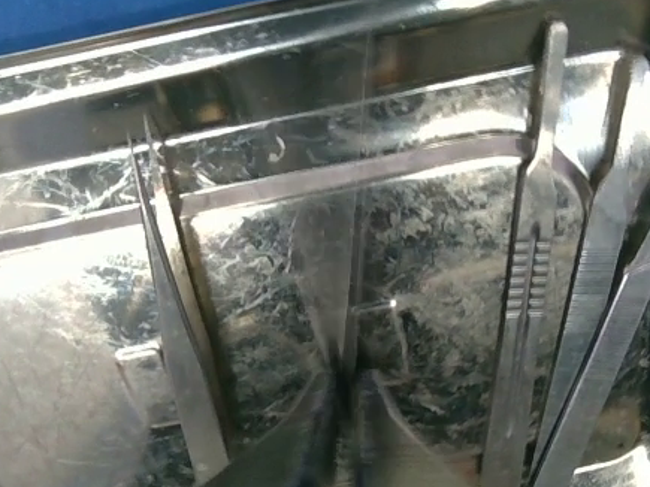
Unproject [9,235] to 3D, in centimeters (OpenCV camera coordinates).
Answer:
(-7.0, -0.2, 13.7)

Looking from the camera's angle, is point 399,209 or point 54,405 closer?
point 399,209

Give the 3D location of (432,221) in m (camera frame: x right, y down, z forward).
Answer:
(0.025, -0.005, 0.132)

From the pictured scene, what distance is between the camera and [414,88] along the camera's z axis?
0.120m

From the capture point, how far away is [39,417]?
6.19 inches

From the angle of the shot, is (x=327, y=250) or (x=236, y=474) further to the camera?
(x=327, y=250)

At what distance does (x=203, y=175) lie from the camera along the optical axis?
12.9cm

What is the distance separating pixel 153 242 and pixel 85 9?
0.048 metres

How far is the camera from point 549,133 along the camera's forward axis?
123mm

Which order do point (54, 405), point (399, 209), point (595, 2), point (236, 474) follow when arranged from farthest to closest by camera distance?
point (54, 405)
point (399, 209)
point (595, 2)
point (236, 474)

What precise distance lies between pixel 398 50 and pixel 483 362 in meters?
0.080

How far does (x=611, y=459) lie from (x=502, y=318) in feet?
0.206

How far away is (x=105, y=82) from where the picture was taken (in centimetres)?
12.0

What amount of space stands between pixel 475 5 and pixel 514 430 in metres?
0.108

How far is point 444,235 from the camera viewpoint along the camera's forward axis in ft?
0.435

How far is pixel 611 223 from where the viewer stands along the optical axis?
129mm

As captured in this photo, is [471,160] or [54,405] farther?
[54,405]

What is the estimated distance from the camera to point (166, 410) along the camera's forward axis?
6.10 inches

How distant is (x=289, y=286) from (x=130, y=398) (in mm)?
53

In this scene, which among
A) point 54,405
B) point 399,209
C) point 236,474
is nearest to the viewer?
point 236,474

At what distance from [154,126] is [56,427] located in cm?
8.8

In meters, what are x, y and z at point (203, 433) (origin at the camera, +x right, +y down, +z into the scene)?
(-0.032, 0.051, 0.157)

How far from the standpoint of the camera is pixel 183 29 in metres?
0.116
